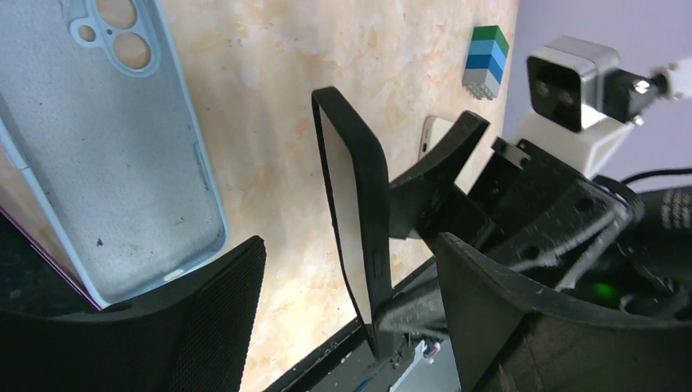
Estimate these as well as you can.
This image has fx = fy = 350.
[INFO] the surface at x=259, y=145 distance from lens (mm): 237
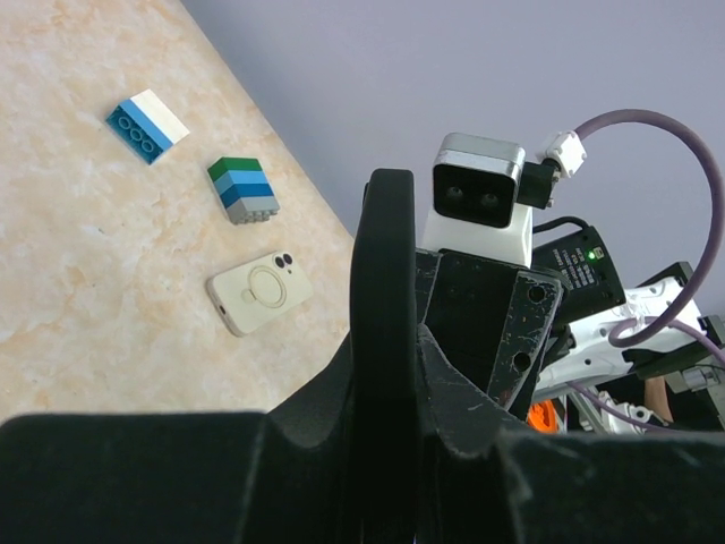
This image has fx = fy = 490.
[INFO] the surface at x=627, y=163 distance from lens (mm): 693
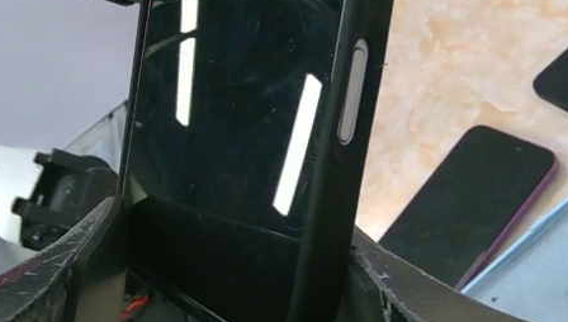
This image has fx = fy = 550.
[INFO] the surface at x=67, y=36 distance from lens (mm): 672
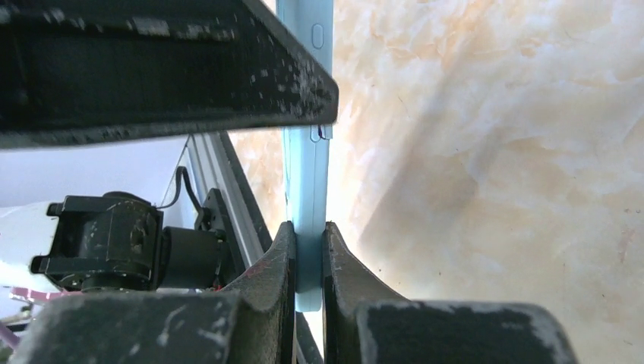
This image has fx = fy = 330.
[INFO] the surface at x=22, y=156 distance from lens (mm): 499
